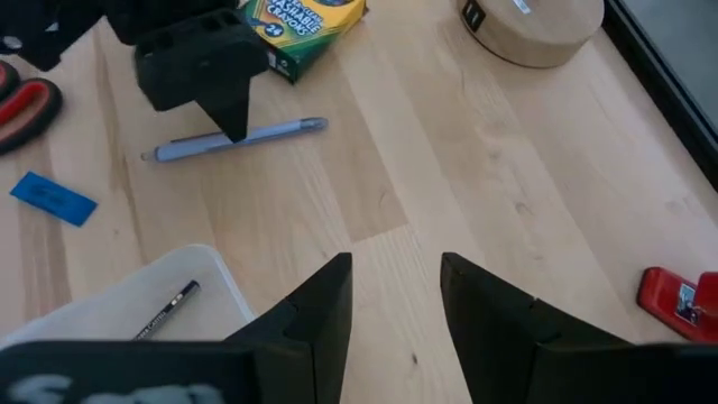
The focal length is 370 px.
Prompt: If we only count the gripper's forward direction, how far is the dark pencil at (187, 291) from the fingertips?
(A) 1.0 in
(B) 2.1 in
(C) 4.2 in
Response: (C)

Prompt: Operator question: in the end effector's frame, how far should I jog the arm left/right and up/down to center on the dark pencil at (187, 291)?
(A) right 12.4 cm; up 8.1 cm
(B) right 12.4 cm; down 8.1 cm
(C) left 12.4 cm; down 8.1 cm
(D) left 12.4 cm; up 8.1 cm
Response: (C)

